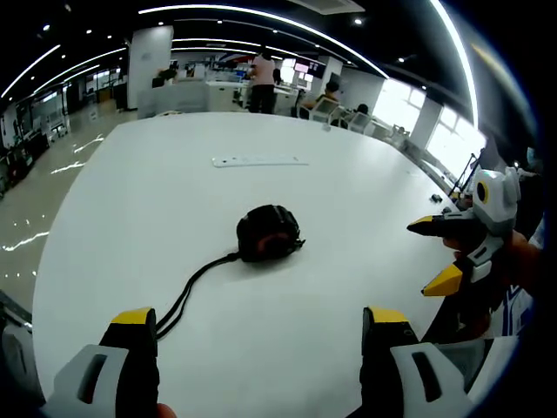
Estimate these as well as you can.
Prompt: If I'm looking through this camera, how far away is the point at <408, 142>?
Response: 138.8 in.

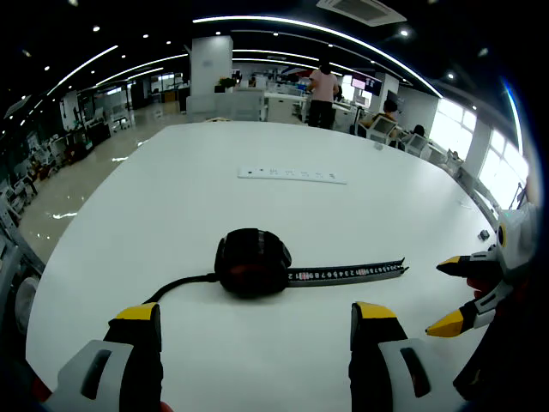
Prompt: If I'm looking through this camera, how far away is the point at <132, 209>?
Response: 12.8 in.

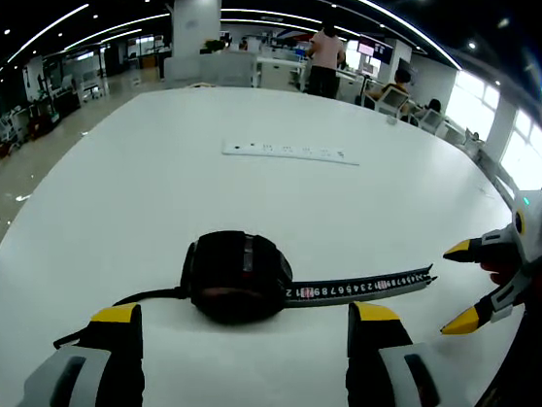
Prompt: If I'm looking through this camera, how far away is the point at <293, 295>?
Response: 7.6 in.

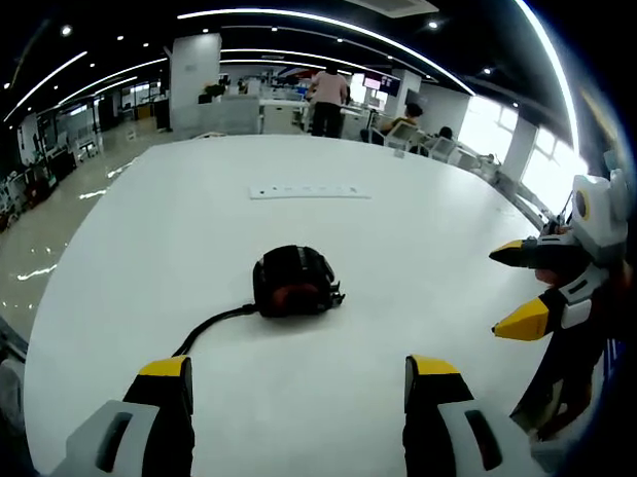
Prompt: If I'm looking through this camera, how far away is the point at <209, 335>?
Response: 8.3 in.

